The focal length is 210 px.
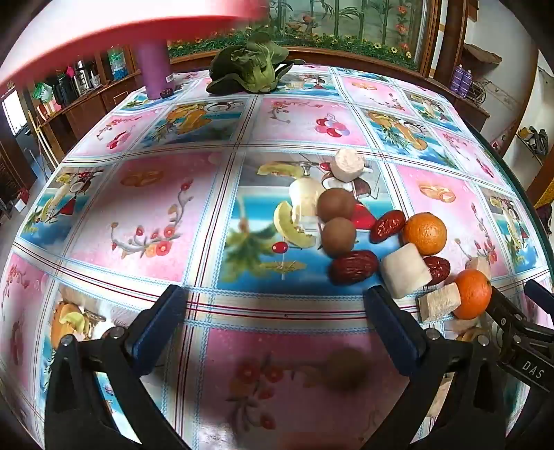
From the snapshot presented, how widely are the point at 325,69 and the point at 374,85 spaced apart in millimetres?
108

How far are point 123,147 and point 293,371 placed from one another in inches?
11.33

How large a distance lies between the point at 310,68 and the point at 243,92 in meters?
0.19

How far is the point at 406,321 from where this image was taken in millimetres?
69

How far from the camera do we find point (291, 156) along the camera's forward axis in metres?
0.18

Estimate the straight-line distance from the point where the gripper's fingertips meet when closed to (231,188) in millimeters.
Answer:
76

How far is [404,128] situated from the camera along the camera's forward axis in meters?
0.23

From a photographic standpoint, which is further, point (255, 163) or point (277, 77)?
point (277, 77)

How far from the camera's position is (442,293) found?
8.4 centimetres

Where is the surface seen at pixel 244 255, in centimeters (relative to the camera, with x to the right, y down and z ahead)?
(-1.7, 1.6, 12.3)

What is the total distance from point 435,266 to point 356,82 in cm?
38.3

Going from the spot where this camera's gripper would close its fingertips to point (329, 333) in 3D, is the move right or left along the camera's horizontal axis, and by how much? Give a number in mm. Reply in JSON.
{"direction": "right", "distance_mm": 28}

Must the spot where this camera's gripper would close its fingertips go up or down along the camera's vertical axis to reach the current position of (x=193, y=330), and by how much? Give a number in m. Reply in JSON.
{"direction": "down", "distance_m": 0.018}

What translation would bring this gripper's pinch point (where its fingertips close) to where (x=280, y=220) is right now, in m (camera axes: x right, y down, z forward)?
(0.004, -0.040, 0.007)

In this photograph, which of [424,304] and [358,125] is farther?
[358,125]

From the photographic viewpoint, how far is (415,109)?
0.29m

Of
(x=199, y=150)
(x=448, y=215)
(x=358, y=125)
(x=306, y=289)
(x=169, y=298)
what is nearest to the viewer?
(x=169, y=298)

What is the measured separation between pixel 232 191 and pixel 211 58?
110.0cm

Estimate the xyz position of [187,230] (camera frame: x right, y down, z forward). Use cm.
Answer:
(-5.7, 0.2, 13.3)

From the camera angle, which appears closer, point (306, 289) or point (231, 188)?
point (306, 289)

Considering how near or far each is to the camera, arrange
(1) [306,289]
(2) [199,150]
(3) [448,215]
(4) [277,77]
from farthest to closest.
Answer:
(4) [277,77] → (2) [199,150] → (3) [448,215] → (1) [306,289]

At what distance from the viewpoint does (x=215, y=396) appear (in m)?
0.08

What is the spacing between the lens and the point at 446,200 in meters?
0.15

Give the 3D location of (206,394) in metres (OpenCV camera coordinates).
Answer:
(-0.033, 0.081, 0.076)

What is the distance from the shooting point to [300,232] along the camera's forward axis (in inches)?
5.21

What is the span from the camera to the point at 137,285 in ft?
0.36

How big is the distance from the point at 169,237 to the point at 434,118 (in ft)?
1.51
